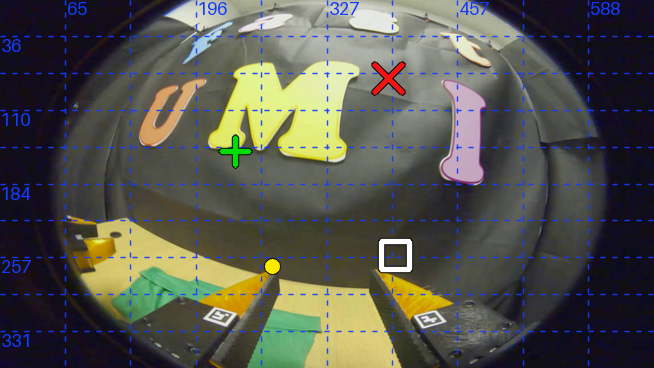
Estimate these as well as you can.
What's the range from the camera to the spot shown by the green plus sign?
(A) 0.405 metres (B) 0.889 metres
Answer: A
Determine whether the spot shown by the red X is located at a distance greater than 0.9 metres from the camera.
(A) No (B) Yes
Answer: A
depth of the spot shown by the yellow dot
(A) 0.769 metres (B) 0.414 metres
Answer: B
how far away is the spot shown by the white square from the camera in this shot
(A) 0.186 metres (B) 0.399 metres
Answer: B
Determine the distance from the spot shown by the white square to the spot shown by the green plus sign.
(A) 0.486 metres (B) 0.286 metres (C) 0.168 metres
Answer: A
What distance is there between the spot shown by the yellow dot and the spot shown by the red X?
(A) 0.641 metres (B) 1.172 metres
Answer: A
